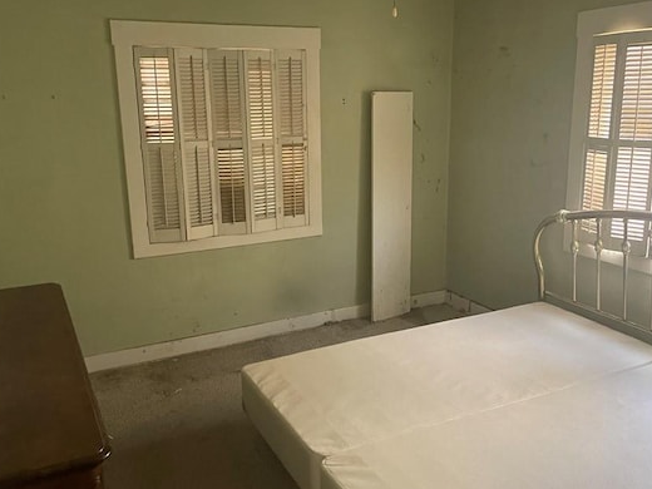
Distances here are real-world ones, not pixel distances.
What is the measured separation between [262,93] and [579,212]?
1969mm

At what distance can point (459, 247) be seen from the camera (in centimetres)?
444

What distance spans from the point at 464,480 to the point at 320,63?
2755 millimetres

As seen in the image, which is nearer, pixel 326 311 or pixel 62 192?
pixel 62 192

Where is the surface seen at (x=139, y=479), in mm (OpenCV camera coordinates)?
(-810, 1022, 2501)

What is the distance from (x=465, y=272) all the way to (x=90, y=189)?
271 centimetres

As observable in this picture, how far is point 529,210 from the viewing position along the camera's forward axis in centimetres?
378

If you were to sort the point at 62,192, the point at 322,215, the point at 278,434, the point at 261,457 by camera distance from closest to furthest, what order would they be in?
the point at 278,434 → the point at 261,457 → the point at 62,192 → the point at 322,215

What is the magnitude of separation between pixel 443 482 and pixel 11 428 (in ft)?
4.16

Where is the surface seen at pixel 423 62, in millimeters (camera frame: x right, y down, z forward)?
(690, -1299, 4154)

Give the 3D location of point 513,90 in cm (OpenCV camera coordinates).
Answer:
(121, -99, 378)

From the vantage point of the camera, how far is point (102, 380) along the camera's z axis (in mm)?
3373

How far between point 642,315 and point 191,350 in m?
2.63

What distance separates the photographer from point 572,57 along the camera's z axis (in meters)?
3.35

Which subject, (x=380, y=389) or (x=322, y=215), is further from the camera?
(x=322, y=215)

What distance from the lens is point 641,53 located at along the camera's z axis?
290cm

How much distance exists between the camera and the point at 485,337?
2926 mm

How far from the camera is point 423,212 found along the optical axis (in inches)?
174

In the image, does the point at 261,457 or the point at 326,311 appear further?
the point at 326,311

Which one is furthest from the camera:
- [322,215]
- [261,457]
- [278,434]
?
[322,215]

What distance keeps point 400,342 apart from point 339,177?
1.50 metres

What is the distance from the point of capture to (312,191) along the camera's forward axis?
391 centimetres

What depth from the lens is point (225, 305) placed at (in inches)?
150
